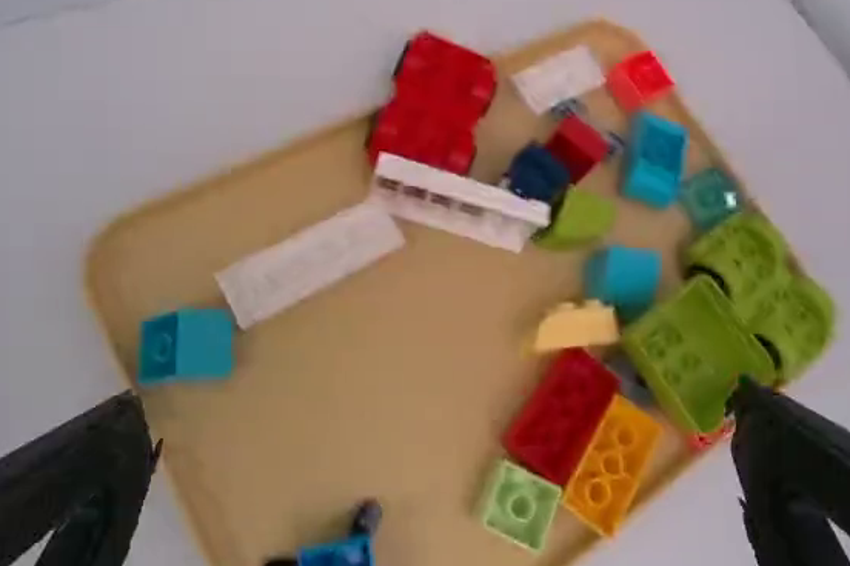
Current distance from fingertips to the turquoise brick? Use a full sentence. The turquoise brick is located 223 millimetres from the end effector's fingertips.
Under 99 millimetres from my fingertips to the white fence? No.
